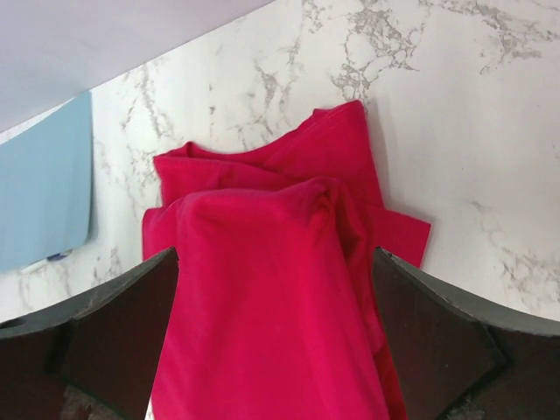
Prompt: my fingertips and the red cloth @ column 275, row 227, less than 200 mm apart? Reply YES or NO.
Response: YES

